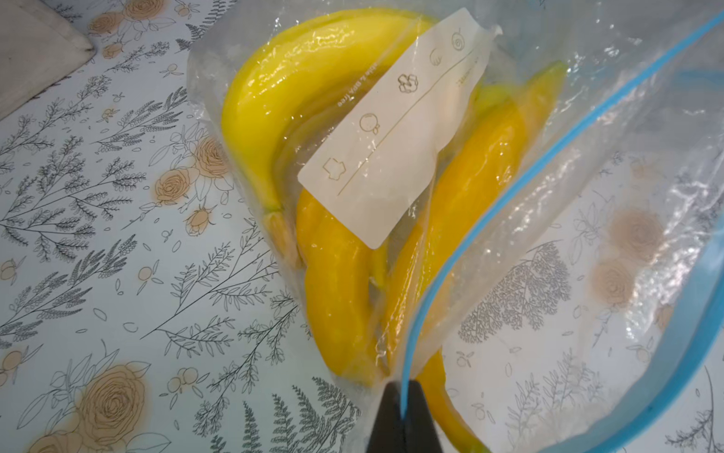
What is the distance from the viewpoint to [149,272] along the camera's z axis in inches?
9.55

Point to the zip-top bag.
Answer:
[622, 137]

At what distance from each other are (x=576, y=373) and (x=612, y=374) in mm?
23

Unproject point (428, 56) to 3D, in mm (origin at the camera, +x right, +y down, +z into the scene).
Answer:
(33, -79, 149)

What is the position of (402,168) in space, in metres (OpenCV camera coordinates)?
(0.020, -0.026, 0.147)

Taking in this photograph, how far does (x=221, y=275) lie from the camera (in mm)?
235

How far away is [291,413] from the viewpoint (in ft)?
0.656

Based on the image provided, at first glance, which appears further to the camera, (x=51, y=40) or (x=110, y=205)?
(x=51, y=40)

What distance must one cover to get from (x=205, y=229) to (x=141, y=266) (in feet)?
0.159

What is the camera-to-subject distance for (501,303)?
0.663ft

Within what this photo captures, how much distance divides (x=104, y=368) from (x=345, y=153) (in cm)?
21.1

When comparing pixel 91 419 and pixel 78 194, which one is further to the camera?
pixel 78 194

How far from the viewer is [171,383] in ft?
0.708

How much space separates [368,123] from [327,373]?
0.146 metres

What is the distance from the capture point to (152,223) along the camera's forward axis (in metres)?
0.255

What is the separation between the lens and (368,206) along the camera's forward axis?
14.7 centimetres

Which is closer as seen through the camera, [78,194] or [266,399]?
[266,399]

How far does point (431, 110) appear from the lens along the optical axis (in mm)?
149
